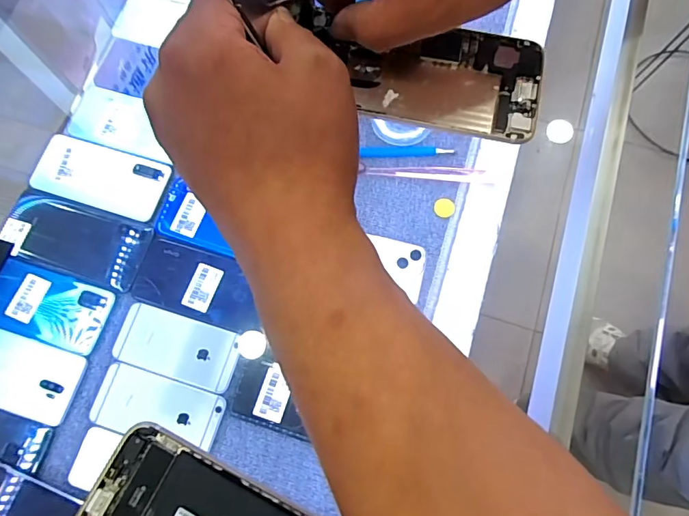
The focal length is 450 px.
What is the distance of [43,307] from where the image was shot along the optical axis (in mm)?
499

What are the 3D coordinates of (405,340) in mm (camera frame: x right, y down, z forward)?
(22, 30, 163)

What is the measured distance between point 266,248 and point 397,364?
68 millimetres

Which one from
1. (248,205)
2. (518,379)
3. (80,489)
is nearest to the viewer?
(248,205)

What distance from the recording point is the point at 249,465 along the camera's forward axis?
46.0 centimetres

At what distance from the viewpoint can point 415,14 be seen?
214mm

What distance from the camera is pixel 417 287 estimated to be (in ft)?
1.633

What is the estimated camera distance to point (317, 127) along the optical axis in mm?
176

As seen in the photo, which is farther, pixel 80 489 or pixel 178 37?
pixel 80 489

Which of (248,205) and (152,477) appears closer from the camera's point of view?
(248,205)

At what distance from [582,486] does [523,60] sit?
218 mm

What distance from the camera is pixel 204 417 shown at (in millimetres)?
467

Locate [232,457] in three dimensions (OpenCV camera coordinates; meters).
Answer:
(-0.116, 0.206, 0.461)

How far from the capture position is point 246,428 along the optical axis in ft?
1.539

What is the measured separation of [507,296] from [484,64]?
0.961 m

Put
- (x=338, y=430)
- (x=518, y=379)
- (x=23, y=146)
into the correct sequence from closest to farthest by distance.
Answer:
1. (x=338, y=430)
2. (x=23, y=146)
3. (x=518, y=379)

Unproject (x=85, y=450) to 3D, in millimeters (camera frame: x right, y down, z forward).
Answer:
(-267, 199, 463)

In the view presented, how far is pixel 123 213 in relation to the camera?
1.739ft

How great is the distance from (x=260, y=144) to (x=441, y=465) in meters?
0.131

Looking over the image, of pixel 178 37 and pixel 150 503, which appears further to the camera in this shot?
pixel 150 503

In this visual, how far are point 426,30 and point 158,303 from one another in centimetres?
40.7

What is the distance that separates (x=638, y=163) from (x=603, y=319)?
469mm

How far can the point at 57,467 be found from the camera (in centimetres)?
46.2
